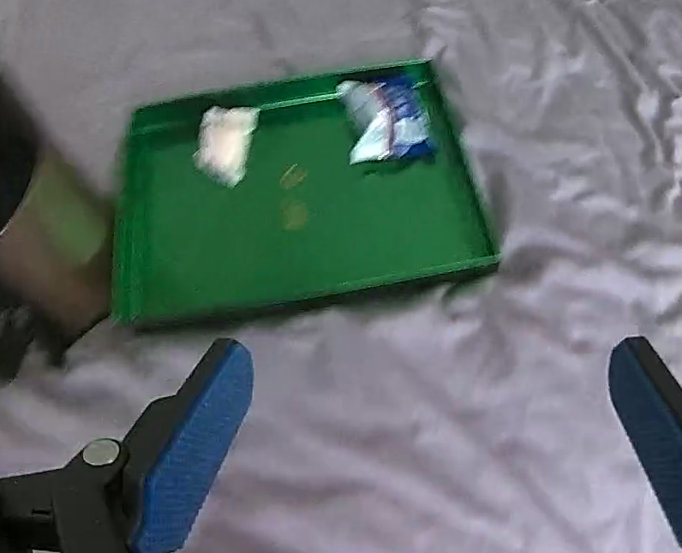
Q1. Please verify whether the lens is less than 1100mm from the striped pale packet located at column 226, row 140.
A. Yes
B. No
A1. A

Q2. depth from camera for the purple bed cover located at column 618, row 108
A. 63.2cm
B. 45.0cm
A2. B

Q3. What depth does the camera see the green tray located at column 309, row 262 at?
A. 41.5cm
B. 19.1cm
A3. A

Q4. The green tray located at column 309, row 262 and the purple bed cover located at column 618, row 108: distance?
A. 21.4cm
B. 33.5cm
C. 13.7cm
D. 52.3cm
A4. B

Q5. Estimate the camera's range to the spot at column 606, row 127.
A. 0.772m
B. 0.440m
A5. B

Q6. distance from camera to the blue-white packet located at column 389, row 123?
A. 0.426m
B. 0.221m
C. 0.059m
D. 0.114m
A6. A

